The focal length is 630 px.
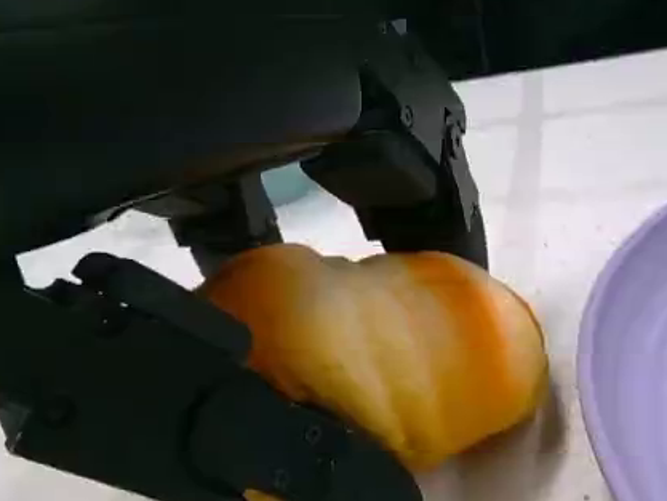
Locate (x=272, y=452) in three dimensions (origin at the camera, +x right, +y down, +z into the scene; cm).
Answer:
(-0.9, 3.1, 9.6)

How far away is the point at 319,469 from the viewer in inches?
3.95

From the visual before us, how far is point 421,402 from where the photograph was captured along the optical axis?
0.115 m

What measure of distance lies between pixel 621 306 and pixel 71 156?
0.408 feet

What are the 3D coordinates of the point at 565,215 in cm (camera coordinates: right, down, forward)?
(8.9, -1.4, 23.9)

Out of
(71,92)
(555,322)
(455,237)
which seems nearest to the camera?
(71,92)

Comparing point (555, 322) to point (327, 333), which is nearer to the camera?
point (327, 333)

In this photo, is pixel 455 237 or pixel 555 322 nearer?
pixel 455 237

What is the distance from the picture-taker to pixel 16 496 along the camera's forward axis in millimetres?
184

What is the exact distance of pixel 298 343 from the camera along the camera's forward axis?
4.18 inches

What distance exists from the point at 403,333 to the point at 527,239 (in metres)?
0.127

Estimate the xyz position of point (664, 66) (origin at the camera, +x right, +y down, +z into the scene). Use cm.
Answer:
(18.6, -10.4, 35.0)

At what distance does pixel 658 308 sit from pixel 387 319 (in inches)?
2.99

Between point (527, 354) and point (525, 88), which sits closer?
point (527, 354)

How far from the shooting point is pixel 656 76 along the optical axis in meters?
0.340

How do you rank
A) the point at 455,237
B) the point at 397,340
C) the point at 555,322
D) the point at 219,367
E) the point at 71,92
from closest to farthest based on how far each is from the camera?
the point at 71,92
the point at 219,367
the point at 397,340
the point at 455,237
the point at 555,322

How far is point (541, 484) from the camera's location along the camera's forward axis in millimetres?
138

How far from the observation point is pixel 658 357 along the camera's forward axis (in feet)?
0.464

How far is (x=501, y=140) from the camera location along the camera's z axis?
12.56 inches

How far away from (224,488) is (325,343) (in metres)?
0.029

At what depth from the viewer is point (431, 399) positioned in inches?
4.60

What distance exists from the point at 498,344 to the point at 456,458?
1.49 inches

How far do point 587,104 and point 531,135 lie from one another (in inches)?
1.64
